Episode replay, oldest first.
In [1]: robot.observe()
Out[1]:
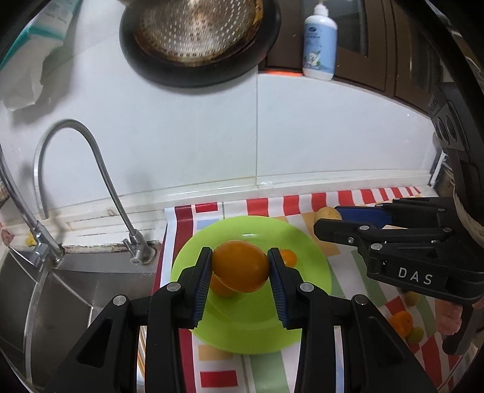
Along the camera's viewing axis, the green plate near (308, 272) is 0.239 m out.
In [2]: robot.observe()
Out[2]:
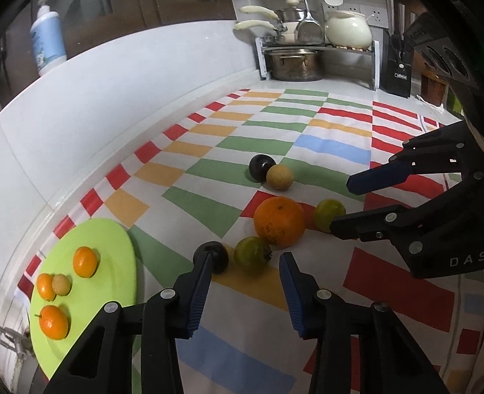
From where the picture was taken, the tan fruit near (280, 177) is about 0.192 m away.
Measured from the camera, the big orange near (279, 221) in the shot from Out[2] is 0.139 m away.
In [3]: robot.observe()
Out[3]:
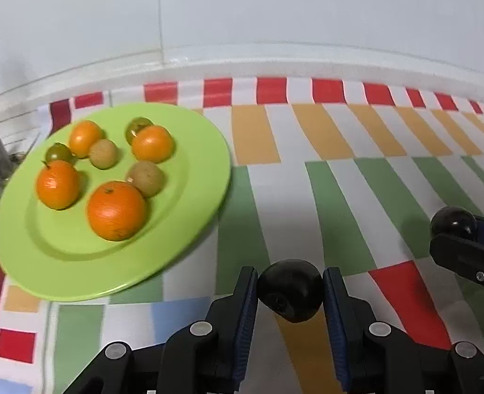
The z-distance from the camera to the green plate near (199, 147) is 0.242 m.
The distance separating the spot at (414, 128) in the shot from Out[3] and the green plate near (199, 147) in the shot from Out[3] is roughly 0.252 m.
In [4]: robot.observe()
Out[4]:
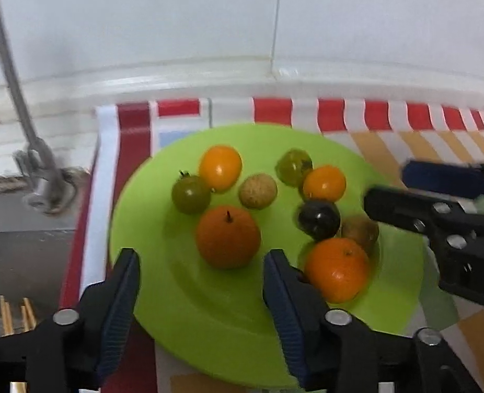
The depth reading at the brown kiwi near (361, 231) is 0.204 m.
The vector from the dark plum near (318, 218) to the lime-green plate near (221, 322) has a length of 0.091 m.
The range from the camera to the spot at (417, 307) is 0.195 m.
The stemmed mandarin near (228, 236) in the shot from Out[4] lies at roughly 0.185 m from the camera.
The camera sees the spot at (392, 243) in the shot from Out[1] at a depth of 0.075 m.
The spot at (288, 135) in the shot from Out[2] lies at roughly 0.288 m from the camera.
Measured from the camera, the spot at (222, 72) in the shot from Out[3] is 0.323 m away.
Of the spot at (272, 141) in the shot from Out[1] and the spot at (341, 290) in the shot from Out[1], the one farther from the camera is the spot at (272, 141) in the shot from Out[1].
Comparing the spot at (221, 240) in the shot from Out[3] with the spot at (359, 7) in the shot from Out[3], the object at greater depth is the spot at (359, 7) in the shot from Out[3].
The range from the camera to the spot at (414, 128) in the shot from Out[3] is 0.298 m.
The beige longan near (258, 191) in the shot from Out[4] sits 0.228 m from the camera.
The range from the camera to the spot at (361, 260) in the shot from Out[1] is 0.254 m.
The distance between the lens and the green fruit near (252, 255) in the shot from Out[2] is 0.134 m.
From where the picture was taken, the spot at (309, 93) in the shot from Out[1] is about 0.253 m away.
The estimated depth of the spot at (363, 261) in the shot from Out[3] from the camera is 0.177 m.
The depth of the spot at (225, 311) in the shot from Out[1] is 0.206 m.
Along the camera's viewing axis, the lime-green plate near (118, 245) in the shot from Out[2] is 0.172 m out.
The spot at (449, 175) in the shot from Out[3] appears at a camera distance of 0.239 m.
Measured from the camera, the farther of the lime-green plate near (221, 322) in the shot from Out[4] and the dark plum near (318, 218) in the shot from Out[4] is the dark plum.
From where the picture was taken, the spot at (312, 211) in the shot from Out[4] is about 0.210 m away.
